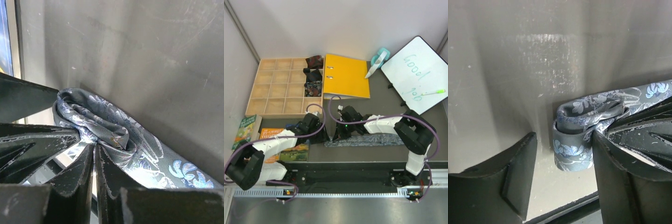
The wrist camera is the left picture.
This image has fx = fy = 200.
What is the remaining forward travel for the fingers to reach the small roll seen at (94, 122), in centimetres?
1.0
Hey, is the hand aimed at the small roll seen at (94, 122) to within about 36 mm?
Yes
